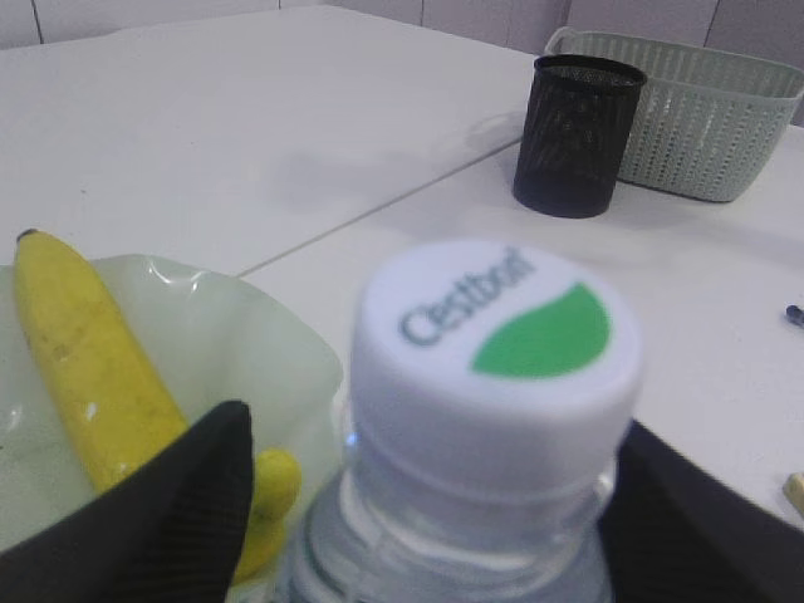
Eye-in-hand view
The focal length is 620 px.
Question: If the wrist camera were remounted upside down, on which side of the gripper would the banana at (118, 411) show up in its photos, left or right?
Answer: right

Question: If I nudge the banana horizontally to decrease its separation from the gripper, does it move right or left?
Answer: right

